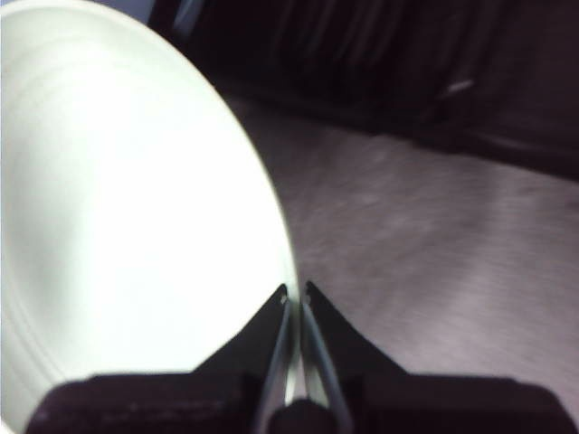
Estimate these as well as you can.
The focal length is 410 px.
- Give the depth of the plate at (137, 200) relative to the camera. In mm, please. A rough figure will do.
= 190
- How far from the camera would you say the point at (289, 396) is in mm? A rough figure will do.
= 120
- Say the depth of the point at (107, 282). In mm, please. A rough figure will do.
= 204
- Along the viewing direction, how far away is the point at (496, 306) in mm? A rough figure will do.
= 229
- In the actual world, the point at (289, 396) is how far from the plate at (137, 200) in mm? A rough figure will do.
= 117
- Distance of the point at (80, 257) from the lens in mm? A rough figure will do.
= 207
